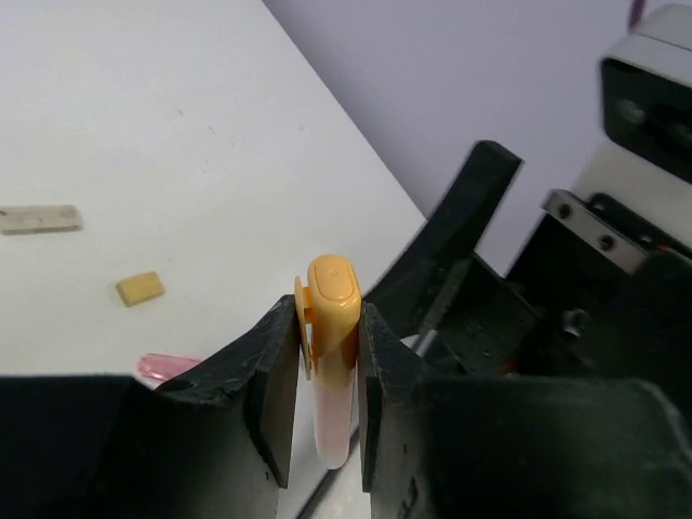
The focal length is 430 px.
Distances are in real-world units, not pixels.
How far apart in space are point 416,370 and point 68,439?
65 millimetres

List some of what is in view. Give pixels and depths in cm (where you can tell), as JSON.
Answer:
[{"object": "pink marker", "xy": [168, 369]}, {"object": "orange plastic marker stick", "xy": [332, 314], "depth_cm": 12.0}]

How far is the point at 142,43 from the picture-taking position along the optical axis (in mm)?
494

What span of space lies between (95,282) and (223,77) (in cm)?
33.5

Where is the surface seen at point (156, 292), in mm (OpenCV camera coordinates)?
(-167, 26, 371)

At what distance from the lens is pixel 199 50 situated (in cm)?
55.0

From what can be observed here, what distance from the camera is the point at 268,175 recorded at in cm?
53.3

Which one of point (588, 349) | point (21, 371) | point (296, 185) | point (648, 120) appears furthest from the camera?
point (296, 185)

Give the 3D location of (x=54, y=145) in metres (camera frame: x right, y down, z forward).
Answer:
(-0.264, -0.107, 0.380)

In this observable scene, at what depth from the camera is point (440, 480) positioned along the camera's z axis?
0.120 ft

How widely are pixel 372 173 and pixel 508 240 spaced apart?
25.6 centimetres

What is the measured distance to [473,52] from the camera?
605 mm

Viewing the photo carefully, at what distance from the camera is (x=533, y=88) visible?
588mm

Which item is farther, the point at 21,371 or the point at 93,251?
the point at 93,251

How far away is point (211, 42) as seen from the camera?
1.875 feet

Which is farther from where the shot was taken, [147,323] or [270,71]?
[270,71]

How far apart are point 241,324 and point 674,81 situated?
37.9cm

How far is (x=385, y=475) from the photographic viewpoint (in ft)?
0.204
